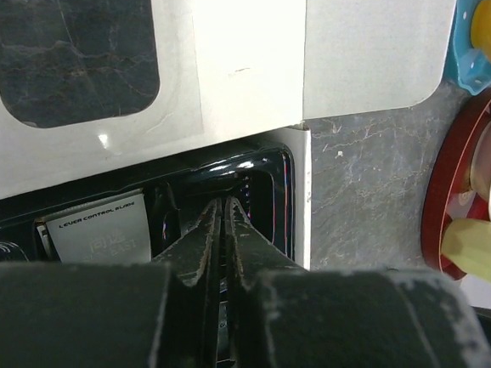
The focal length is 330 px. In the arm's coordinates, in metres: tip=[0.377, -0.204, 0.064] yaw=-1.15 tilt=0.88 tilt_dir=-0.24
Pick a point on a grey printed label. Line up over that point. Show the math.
Grey printed label: pixel (99, 228)
Going straight down, the gripper lands at: (223, 207)
Offset right in the picture ≈ -0.051 m
Offset up in the picture ≈ -0.002 m
Picture right, in the arm's axes = (cos(yaw), sin(yaw)) = (cos(-1.15), sin(-1.15)) = (0.408, -0.913)
Picture up, in the arm's axes = (-sin(yaw), cos(yaw)) = (0.913, 0.408)
Move = offset right * picture right + offset up * picture up = -0.051 * (0.408, -0.913) + (-0.002) * (0.913, 0.408) = (-0.023, 0.046) m
Target = tip + move = (0.377, -0.204) + (-0.023, 0.046) = (0.354, -0.158) m
Distance to move = sqrt((-0.023)^2 + 0.046^2) = 0.051 m
Lined up already (within 0.02 m)? 0.051 >= 0.02, so no
